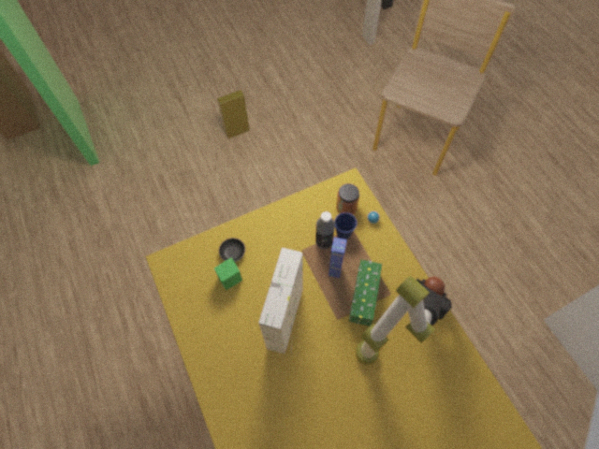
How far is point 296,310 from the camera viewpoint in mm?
1467

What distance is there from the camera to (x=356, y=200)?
157.5 centimetres

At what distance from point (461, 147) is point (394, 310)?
192.8 centimetres

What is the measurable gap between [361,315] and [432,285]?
0.236 m

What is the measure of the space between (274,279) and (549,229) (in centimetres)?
191.7

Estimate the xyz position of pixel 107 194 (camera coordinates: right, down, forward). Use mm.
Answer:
(-1101, -174, 2646)

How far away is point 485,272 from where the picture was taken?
2.398 meters

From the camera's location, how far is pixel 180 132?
9.352 ft

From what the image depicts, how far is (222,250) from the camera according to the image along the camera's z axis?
158.3cm

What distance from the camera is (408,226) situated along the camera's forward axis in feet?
8.294

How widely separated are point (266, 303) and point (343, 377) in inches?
15.23

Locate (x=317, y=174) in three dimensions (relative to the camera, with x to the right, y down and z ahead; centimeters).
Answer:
(10.6, -29.2, 269.5)

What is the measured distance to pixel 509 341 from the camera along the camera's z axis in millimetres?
2230

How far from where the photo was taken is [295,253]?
4.169ft

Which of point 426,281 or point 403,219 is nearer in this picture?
point 426,281

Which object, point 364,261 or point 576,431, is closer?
point 364,261

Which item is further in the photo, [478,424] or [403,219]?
[403,219]
